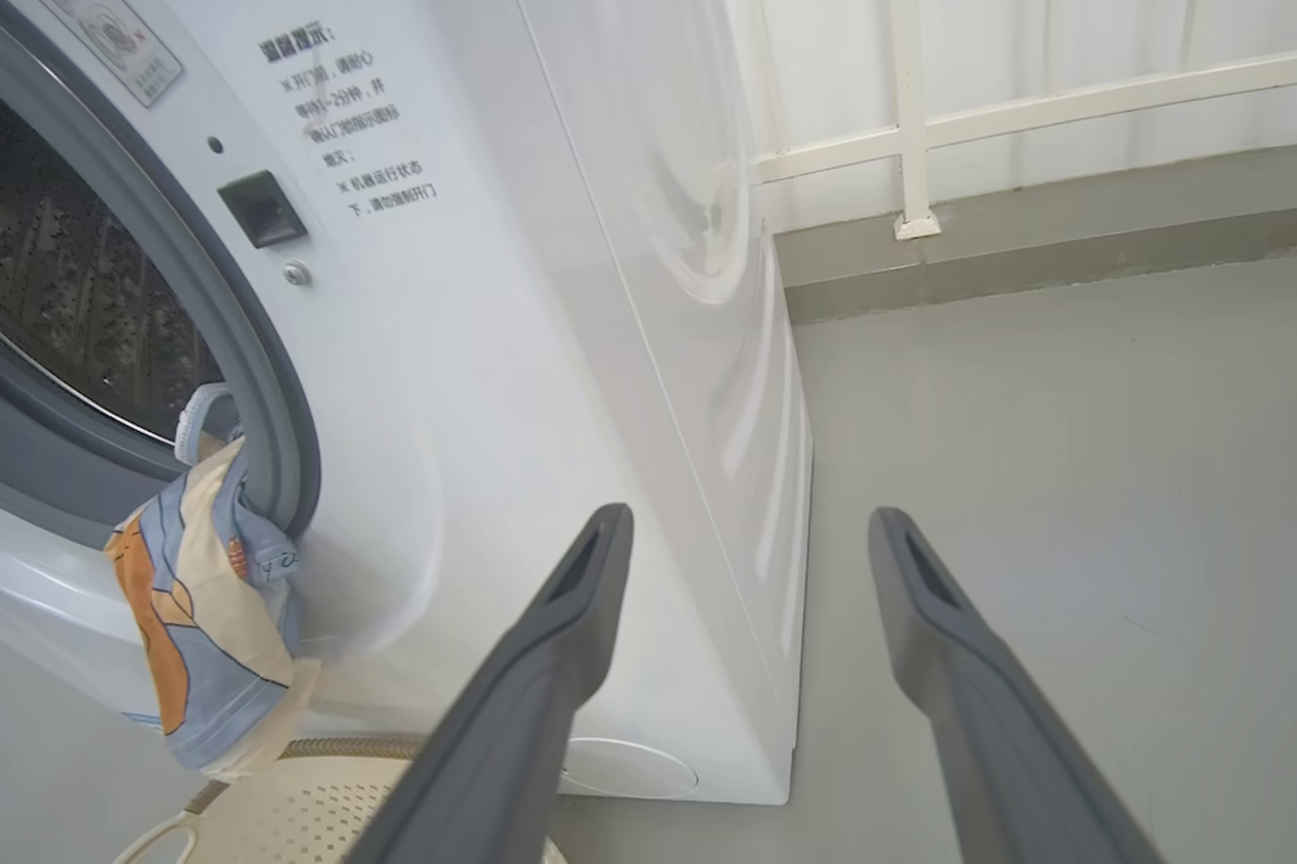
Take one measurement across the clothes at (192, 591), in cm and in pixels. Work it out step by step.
Actual size ≈ 8.3 cm
Edges: (131, 611), (298, 557)
Size in pixels = √((298 − 131)² + (611 − 557)²) = 176 px
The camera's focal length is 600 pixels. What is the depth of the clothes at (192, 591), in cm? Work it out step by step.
Depth = focal length × actual size / size in pixels = 600 × 8.3 / 176 = 28.3 cm
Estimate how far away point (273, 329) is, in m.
0.217
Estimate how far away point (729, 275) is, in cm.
36.2
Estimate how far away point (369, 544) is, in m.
0.289
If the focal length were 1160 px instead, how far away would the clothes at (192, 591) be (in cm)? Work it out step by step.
Depth = focal length × actual size / size in pixels = 1160 × 8.3 / 176 = 54.7 cm
